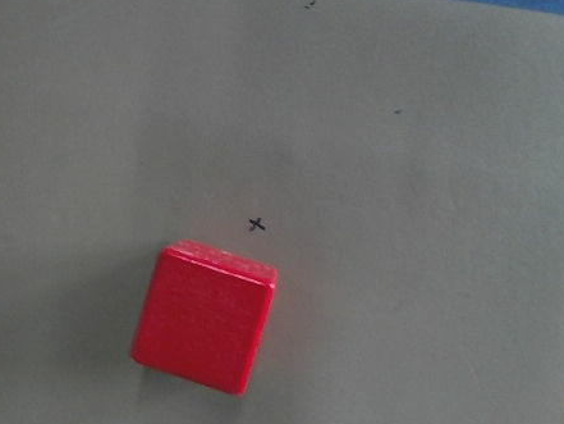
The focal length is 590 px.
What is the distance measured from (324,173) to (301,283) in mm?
51

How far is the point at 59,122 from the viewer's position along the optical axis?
26.9cm

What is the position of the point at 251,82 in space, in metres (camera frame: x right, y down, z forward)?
(-0.014, -0.058, 0.268)

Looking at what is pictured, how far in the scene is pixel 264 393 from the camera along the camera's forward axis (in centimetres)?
27.1

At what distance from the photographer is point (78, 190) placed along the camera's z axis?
270 mm

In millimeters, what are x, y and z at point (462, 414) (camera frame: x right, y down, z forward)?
(81, 91, 271)

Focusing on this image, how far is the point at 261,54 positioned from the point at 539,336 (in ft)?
0.577

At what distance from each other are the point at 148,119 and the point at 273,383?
0.440 feet

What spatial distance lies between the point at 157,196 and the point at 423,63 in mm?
133

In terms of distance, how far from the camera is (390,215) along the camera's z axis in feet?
0.883

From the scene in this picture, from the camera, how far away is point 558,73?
0.877 feet

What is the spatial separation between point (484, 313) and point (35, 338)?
0.680 ft

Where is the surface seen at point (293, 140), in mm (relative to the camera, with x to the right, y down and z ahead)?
(5, -32, 269)

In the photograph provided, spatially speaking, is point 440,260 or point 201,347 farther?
point 440,260

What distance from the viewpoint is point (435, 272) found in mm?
270

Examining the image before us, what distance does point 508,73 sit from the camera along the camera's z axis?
26.7cm

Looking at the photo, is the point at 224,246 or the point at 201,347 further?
the point at 224,246

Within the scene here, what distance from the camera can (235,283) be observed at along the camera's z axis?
0.729ft

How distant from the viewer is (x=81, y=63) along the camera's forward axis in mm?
268

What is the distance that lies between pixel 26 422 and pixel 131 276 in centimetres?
8.8
